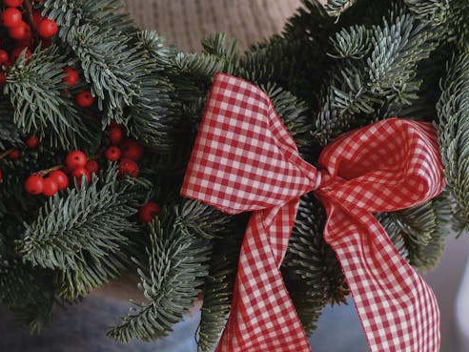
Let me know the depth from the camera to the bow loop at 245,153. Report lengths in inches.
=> around 31.6 inches
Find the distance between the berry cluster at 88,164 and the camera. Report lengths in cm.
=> around 83.3 centimetres
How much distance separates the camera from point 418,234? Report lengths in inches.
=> around 34.4 inches
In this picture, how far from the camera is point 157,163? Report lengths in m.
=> around 0.851 metres
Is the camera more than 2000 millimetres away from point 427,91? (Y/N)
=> N
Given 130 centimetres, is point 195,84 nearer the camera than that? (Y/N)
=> Y
